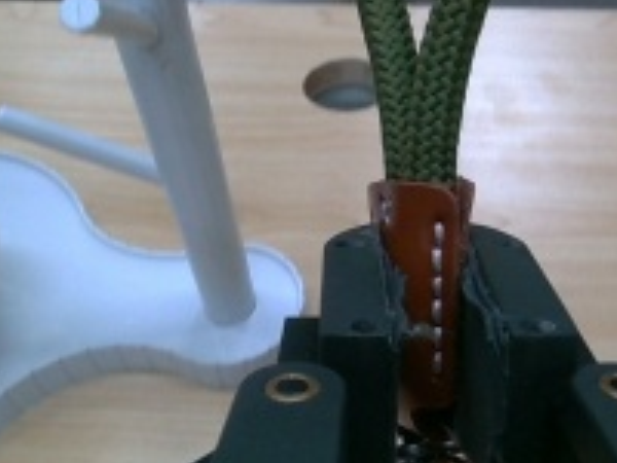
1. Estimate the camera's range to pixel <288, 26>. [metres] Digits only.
0.422
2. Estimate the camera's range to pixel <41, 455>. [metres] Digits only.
0.242
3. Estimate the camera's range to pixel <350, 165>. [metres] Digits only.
0.331
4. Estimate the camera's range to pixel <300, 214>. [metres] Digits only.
0.311
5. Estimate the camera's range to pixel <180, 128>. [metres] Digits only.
0.187
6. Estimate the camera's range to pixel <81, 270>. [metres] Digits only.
0.281
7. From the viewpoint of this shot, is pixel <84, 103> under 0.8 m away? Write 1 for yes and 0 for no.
1
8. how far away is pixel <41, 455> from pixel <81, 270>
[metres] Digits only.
0.074
